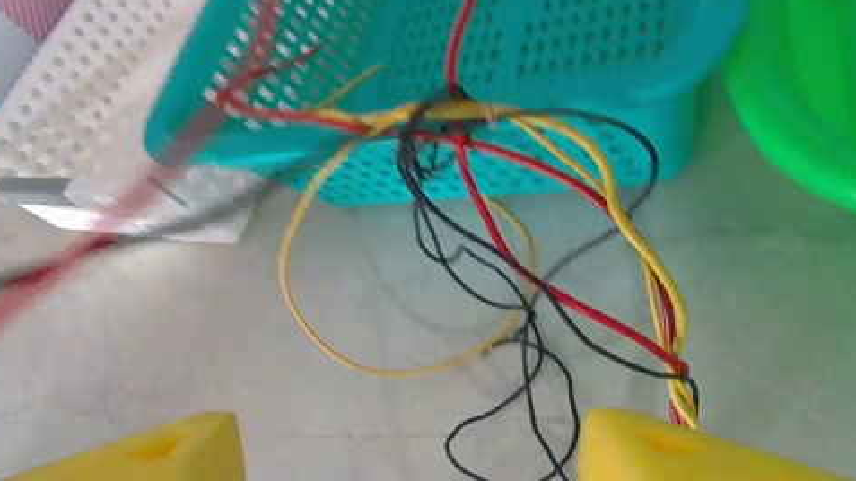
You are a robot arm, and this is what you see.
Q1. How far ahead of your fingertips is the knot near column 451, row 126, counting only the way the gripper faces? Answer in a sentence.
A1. The axial distance from the jaws to the knot near column 451, row 126 is 15.0 cm.

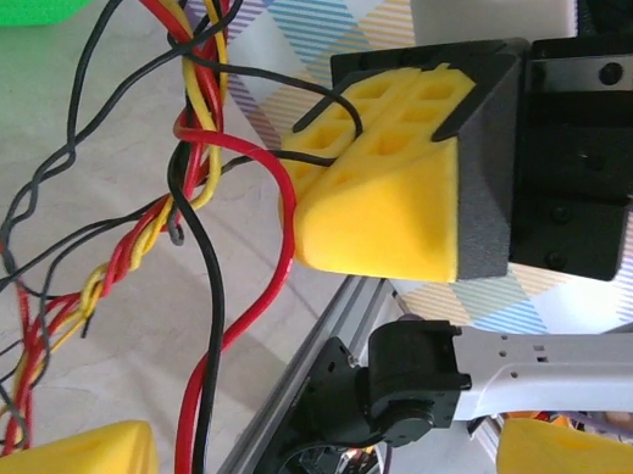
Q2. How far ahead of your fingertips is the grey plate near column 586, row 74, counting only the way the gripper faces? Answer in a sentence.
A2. The axial distance from the jaws to the grey plate near column 586, row 74 is 6.9 cm.

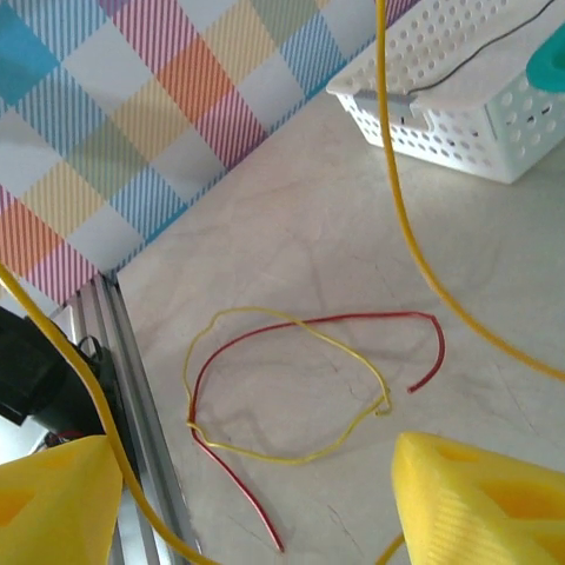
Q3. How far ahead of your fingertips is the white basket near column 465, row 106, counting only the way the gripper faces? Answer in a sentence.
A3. The axial distance from the jaws to the white basket near column 465, row 106 is 26.5 cm.

